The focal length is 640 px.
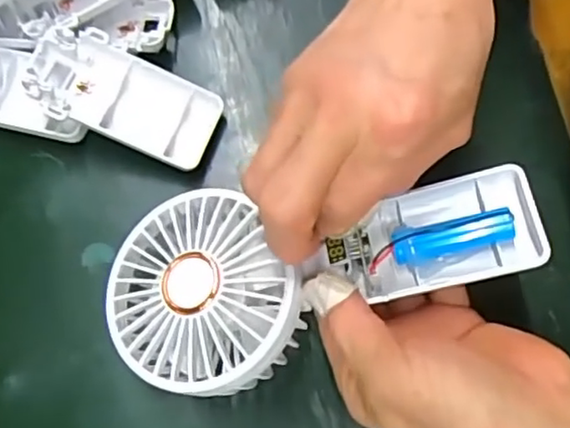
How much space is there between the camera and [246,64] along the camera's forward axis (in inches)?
13.84

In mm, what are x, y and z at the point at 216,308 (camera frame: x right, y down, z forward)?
(-28, 39, 259)

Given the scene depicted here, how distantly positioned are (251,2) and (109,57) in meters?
0.09

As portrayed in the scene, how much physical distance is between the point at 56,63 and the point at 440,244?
0.22 metres

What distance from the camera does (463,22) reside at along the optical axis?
8.84 inches

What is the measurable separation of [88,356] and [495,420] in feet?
0.64

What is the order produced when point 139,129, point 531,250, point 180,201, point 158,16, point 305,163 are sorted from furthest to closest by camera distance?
point 158,16, point 139,129, point 180,201, point 531,250, point 305,163

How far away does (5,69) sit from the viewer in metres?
0.35

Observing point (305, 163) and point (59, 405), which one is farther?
point (59, 405)

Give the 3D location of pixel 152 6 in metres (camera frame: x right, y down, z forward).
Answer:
(-0.073, -0.114, 0.357)

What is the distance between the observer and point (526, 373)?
22.2 centimetres

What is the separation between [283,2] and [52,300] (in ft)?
0.68

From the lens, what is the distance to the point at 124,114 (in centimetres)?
32.5

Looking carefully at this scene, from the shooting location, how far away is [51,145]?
336mm

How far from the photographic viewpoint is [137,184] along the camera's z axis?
0.34 meters

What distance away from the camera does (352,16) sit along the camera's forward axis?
241 mm

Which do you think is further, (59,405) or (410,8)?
(59,405)

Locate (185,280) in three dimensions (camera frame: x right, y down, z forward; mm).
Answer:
(-42, 28, 264)

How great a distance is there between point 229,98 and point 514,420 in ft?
0.72

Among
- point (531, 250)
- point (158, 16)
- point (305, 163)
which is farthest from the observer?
point (158, 16)

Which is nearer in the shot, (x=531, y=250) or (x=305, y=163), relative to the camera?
(x=305, y=163)

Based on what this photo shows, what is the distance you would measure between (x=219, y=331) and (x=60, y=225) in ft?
0.40

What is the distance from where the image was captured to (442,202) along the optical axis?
26.9 cm
